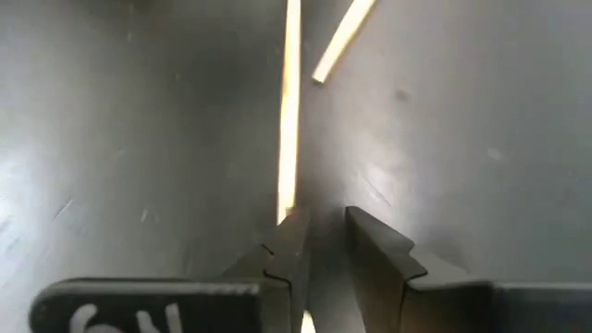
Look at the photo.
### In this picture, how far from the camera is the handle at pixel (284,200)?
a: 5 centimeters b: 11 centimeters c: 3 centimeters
b: 11 centimeters

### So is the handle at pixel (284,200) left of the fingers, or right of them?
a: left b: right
a: left

